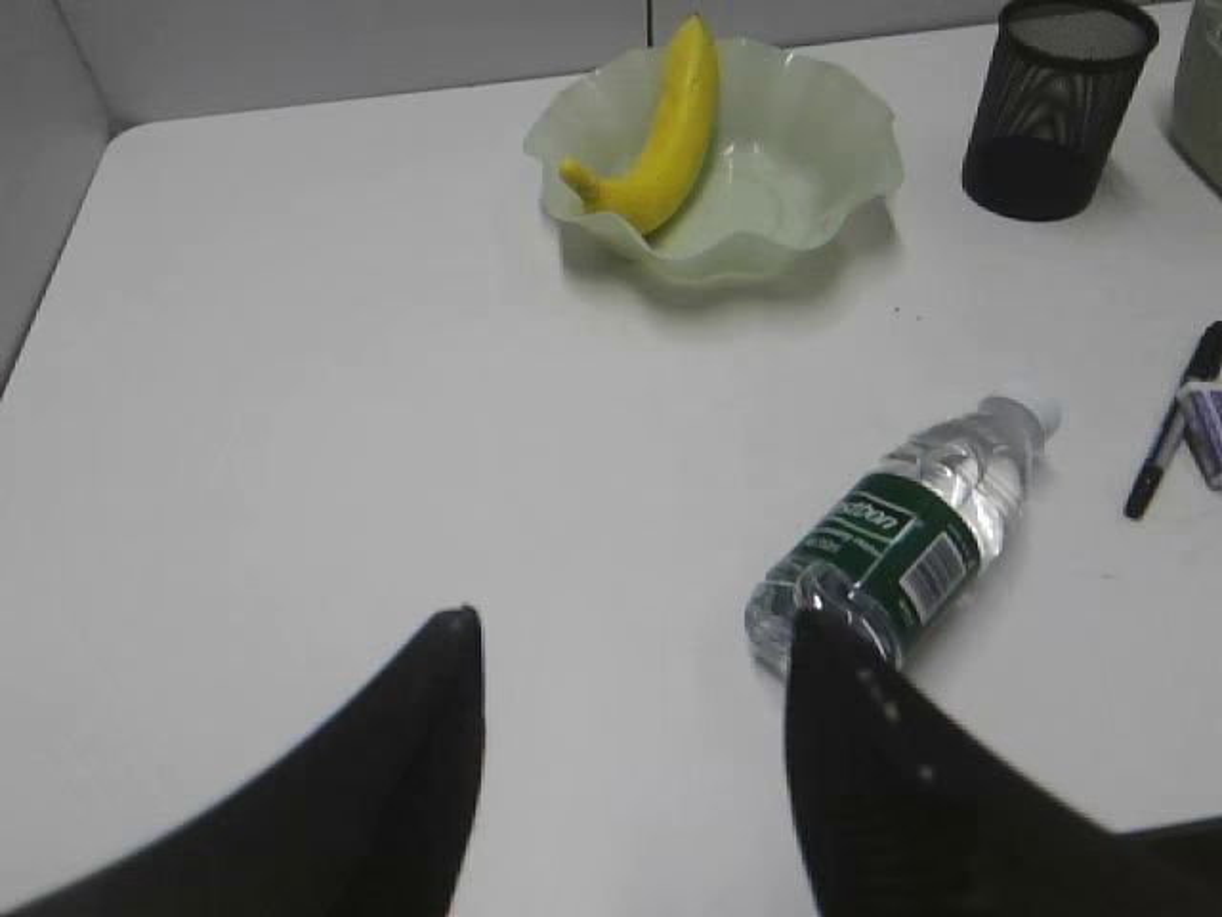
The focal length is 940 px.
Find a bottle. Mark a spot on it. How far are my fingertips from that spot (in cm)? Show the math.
Where the fingertips would meet: pixel (633, 700), depth ≈ 12.0 cm
Bottle: pixel (917, 535), depth ≈ 35.3 cm
Forward = object depth - fingertip depth = 35.3 - 12.0 = 23.3 cm
Right of the fingertips ≈ 11.2 cm
Down from the fingertips ≈ 0.7 cm
Total distance = √(forward² + right² + down²) = √(23.3² + 11.2² + 0.7²) = 25.9 cm
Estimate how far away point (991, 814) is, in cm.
7.4
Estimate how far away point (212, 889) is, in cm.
6.3
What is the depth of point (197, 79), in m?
0.663
